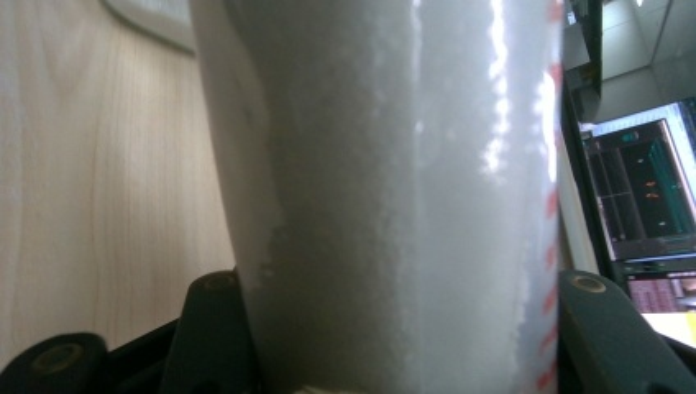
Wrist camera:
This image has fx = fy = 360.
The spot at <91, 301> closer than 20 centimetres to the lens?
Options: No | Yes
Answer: Yes
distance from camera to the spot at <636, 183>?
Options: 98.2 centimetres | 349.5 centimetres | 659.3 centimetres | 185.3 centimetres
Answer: 185.3 centimetres
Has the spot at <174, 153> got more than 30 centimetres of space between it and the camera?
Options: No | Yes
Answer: No
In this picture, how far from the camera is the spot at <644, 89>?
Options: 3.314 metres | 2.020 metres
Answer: 2.020 metres
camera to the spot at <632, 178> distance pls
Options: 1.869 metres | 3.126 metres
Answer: 1.869 metres
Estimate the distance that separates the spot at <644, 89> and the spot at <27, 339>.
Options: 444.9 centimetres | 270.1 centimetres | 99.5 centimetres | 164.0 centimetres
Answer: 270.1 centimetres
